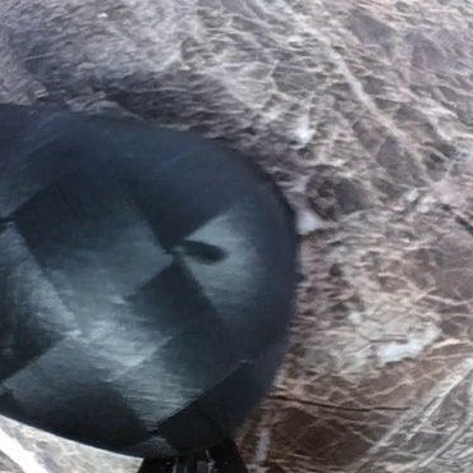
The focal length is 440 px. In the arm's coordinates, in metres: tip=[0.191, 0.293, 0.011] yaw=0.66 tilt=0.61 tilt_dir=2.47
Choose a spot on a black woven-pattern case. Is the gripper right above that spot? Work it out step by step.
Black woven-pattern case: pixel (85, 274)
Where the gripper would land: (195, 422)
Offset right in the picture ~ -0.010 m
Offset up in the picture ~ 0.036 m
Picture right, in the arm's axes = (cos(yaw), sin(yaw)) = (cos(0.66), sin(0.66)) = (0.790, 0.613)
Picture up, in the arm's axes = (-sin(yaw), cos(yaw)) = (-0.613, 0.790)
Move = offset right * picture right + offset up * picture up = -0.010 * (0.790, 0.613) + 0.036 * (-0.613, 0.790) = (-0.030, 0.022) m
Goal = tip + move = (0.191, 0.293) + (-0.030, 0.022) = (0.161, 0.315) m
Distance to move = sqrt((-0.030)**2 + 0.022**2) = 0.037 m
Lined up (within 0.02 m)? 0.037 >= 0.02, so no
